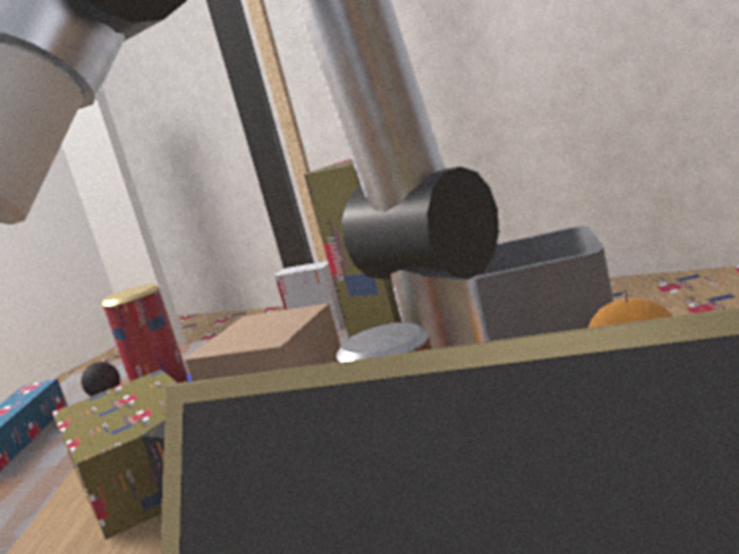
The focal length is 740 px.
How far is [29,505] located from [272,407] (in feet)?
1.525

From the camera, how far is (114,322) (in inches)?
32.96

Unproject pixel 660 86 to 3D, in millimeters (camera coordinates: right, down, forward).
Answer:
(1001, -655, 2553)

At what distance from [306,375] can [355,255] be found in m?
0.282

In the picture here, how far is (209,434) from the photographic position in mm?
304

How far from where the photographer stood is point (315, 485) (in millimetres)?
281

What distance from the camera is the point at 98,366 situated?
887 mm

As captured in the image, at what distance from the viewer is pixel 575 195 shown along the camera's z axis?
2.825 metres

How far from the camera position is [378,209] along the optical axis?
544mm

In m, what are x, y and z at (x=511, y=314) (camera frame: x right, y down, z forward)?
(0.138, 0.036, 0.718)

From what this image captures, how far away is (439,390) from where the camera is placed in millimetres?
273

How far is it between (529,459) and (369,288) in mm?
513

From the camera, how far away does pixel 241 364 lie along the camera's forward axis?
657 mm

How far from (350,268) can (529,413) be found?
0.517 m
